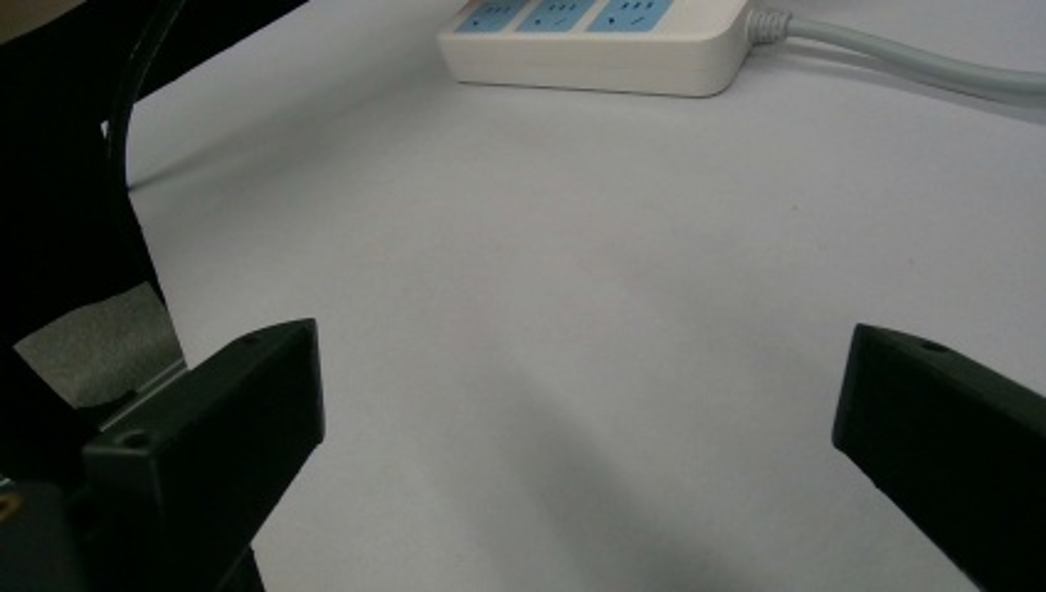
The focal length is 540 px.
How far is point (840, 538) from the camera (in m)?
0.128
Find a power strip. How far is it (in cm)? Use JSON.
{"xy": [622, 45], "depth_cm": 24.1}
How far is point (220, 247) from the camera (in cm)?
29.4
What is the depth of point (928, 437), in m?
0.073
